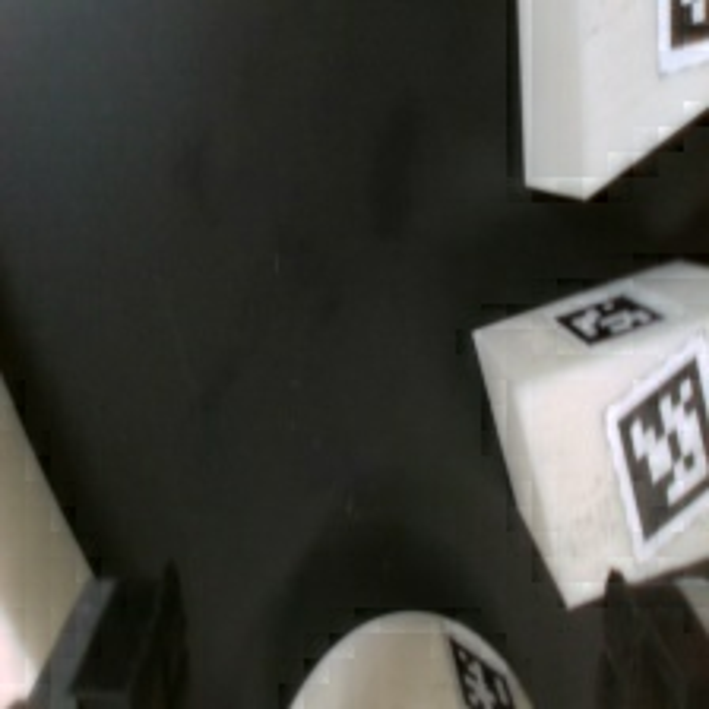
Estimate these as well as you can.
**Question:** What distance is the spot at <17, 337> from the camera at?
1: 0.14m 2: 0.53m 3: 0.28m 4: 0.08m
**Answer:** 1

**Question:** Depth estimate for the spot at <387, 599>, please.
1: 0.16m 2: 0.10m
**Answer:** 1

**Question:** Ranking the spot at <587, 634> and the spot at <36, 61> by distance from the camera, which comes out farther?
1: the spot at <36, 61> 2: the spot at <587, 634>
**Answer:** 2

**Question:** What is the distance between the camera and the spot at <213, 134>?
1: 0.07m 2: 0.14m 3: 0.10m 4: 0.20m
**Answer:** 2

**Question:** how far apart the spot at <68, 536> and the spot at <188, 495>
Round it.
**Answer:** 0.04m

